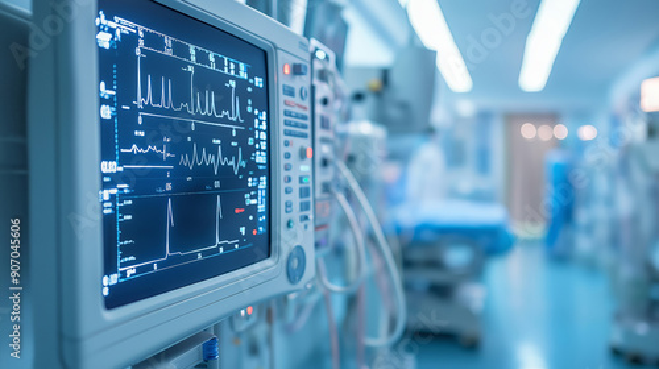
[request] From this photo, how wide is the hospital bed at (448, 262) (feet)?
[reply] 2.8
